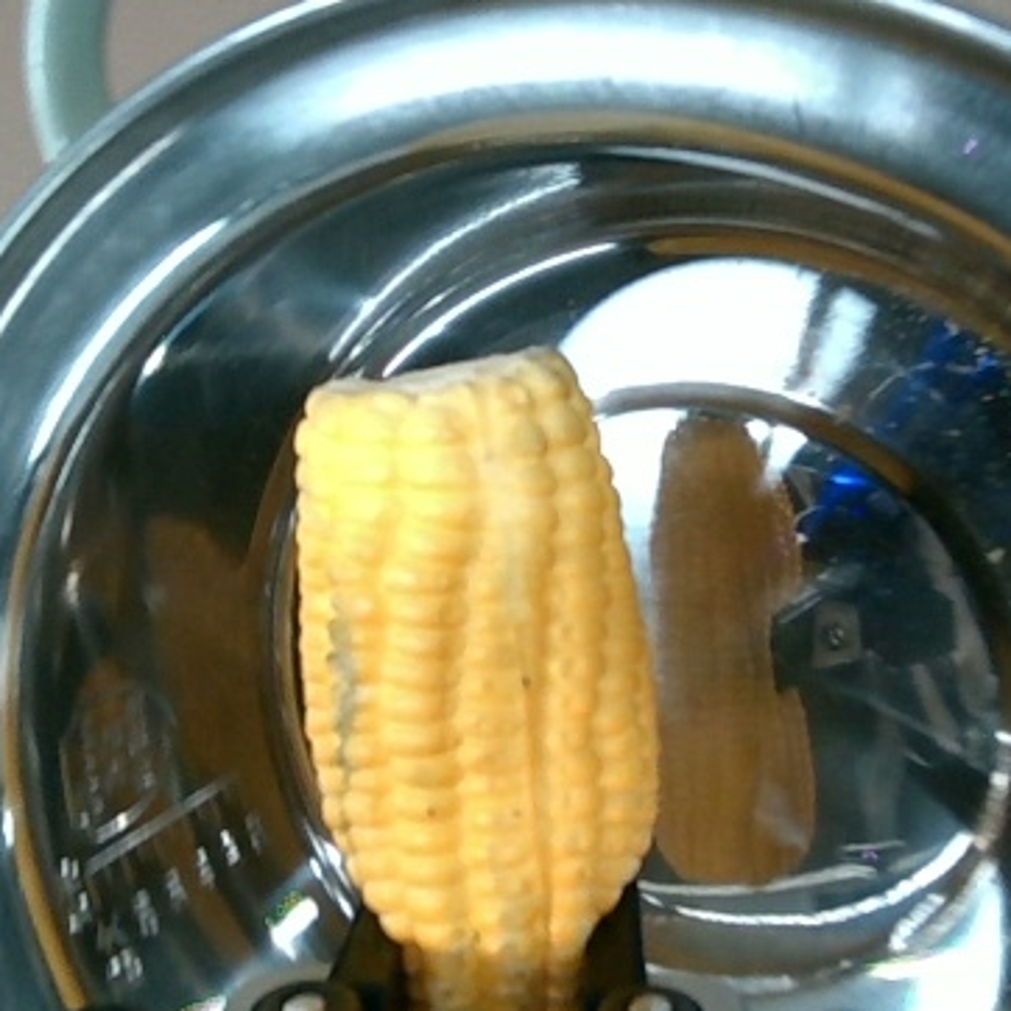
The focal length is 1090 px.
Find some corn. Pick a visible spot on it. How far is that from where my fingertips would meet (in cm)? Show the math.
Where the fingertips would meet: at (511, 931), depth ≈ 16.4 cm
Corn: at (478, 680), depth ≈ 12.3 cm
Ahead = object depth − fingertip depth = 12.3 − 16.4 = -4.1 cm
Right of the fingertips ≈ -0.1 cm
Down from the fingertips ≈ -4.4 cm
Total distance = √(ahead² + right² + down²) = √((-4.1)² + (-0.1)² + (-4.4)²) = 6.0 cm
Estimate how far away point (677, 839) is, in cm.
24.6
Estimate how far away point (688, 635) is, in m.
0.240
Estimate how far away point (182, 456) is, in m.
0.191
